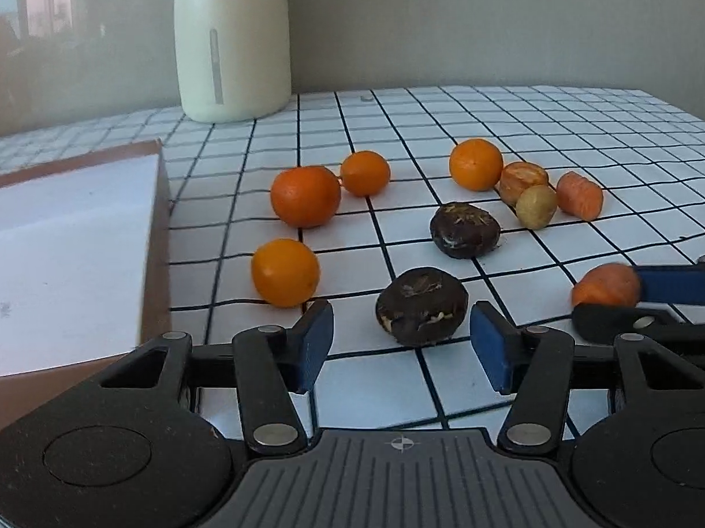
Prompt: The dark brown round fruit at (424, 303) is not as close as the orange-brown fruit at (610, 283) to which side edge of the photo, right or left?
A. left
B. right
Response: B

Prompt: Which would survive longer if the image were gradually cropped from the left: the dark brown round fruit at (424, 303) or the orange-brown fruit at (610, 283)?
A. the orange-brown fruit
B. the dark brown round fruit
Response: A

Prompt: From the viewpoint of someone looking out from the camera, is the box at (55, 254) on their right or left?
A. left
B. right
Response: A

